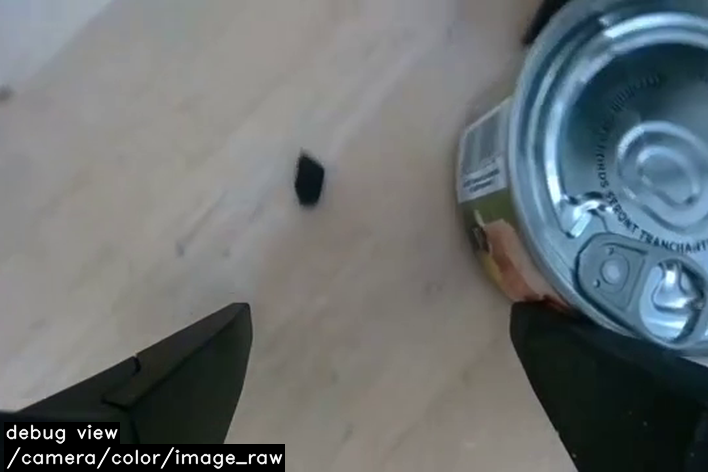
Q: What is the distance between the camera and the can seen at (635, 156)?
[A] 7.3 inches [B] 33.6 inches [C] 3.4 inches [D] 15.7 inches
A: C
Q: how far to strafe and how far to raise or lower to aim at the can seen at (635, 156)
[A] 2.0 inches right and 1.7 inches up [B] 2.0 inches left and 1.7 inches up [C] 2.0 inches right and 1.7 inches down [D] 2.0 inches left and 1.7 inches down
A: A
